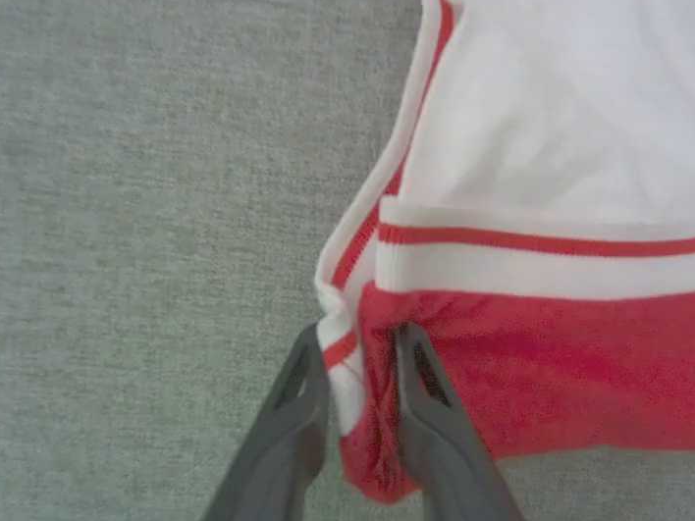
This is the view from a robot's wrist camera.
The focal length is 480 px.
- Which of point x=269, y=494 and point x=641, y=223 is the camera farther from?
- Point x=641, y=223
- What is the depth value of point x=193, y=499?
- About 10.8 centimetres
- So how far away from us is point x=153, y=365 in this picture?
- About 10.8 centimetres
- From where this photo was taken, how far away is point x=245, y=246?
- About 11.2 centimetres
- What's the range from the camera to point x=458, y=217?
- About 10.6 centimetres
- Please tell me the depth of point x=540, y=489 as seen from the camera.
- About 11.4 centimetres
